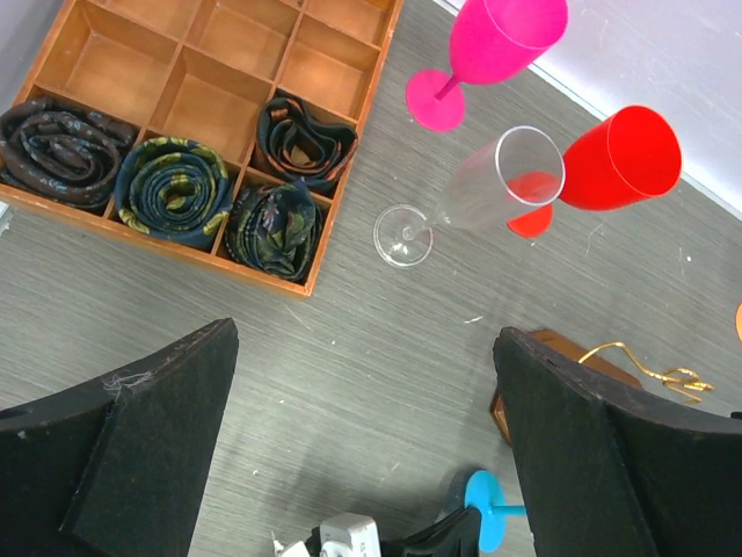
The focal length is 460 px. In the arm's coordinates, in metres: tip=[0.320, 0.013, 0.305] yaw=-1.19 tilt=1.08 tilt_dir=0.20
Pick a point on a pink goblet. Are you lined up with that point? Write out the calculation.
Pink goblet: pixel (499, 35)
Spot straight below the gripper: (264, 348)
Offset right in the picture ≈ 0.149 m
Offset up in the picture ≈ 0.242 m
Picture right, in the arm's axes = (cos(yaw), sin(yaw)) = (cos(-1.19), sin(-1.19)) = (0.372, -0.928)
Picture up, in the arm's axes = (-sin(yaw), cos(yaw)) = (0.928, 0.372)
Move = offset right × picture right + offset up × picture up = 0.149 × (0.372, -0.928) + 0.242 × (0.928, 0.372) = (0.280, -0.048) m
New position = tip + move = (0.320, 0.013) + (0.280, -0.048) = (0.600, -0.035) m
Distance to move = √(0.280² + (-0.048)²) = 0.284 m
Lined up (within 0.02 m)? 0.284 ≥ 0.02, so no
